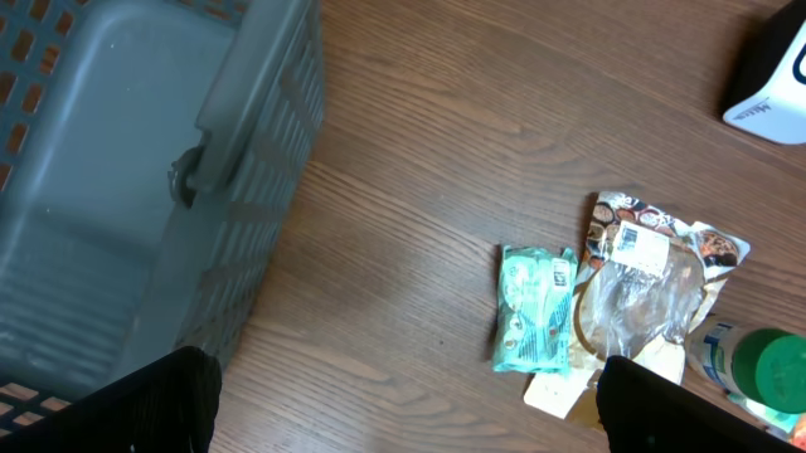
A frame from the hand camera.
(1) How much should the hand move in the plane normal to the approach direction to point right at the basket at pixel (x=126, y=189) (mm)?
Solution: 257 mm to the left, then 61 mm down
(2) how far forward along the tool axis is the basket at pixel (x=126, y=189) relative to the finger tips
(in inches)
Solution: about 11.1 in
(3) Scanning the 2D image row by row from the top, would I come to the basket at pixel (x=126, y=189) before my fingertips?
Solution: yes
